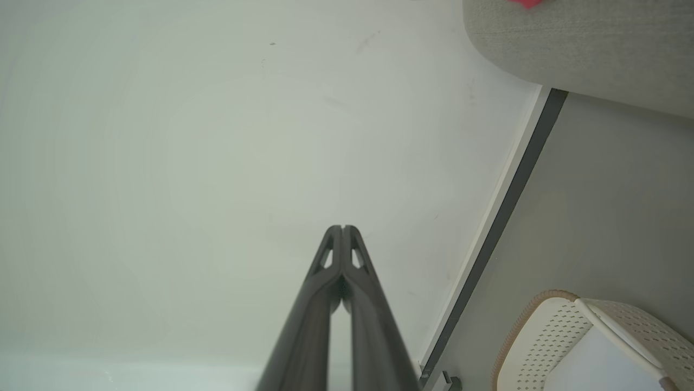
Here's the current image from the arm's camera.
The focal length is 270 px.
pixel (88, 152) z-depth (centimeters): 52.9
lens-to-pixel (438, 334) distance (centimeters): 87.1
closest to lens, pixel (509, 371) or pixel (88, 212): pixel (509, 371)
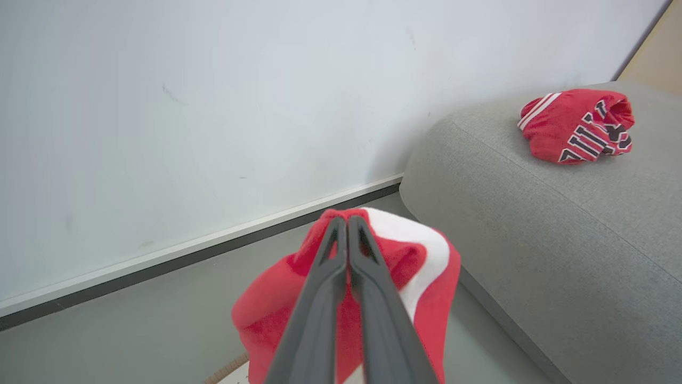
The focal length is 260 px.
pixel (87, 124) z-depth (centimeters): 32.6
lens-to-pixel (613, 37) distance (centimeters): 93.0
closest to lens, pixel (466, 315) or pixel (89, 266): pixel (89, 266)
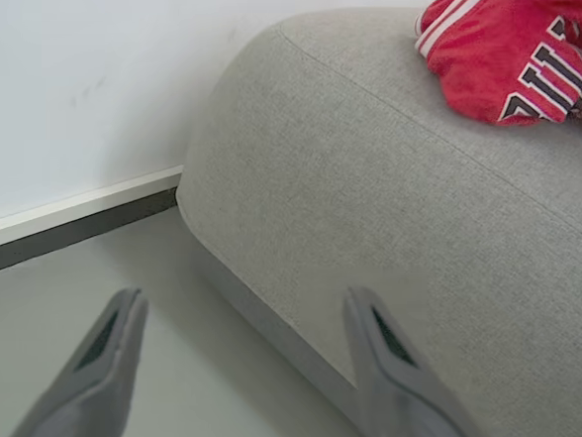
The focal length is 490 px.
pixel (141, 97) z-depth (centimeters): 54.4
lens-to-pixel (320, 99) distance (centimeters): 41.1
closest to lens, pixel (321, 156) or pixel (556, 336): pixel (556, 336)
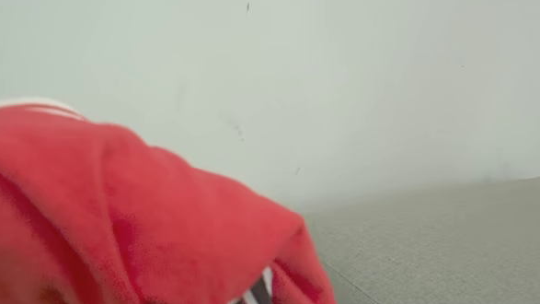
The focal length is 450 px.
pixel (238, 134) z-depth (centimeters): 72.1
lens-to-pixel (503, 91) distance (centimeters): 119.1
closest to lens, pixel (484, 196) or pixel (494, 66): pixel (484, 196)
